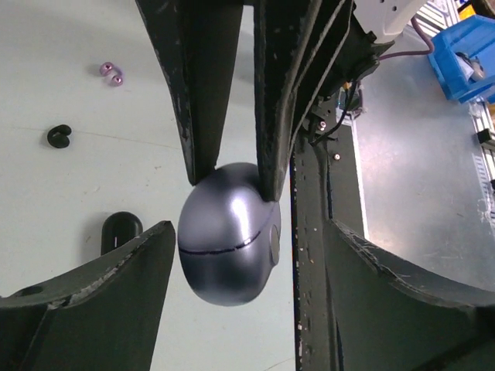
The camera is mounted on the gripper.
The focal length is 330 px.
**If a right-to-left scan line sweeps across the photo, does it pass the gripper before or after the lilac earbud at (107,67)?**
before

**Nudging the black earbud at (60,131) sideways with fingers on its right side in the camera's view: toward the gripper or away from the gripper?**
away from the gripper

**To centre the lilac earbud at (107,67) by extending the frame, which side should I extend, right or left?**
left

